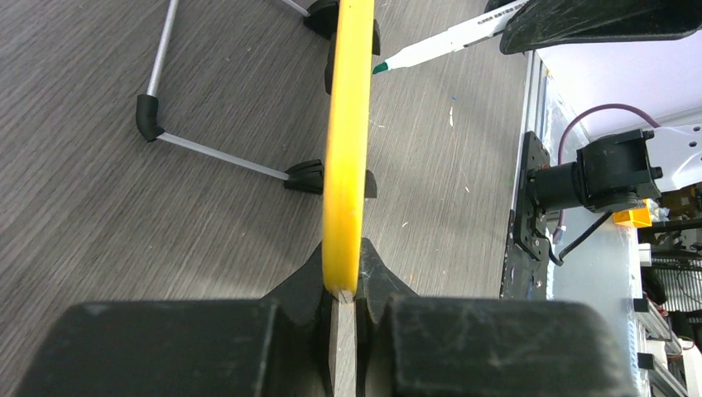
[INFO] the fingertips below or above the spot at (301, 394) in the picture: above
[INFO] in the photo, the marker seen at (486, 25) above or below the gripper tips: above
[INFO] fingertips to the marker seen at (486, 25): 4.2 inches
